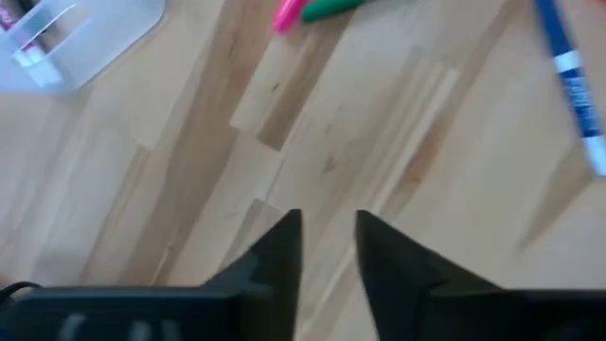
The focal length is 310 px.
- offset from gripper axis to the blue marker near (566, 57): Right: 17cm and up: 6cm
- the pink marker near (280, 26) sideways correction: Left: 3cm
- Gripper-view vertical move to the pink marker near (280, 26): Up
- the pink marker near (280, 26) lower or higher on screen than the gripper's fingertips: Higher
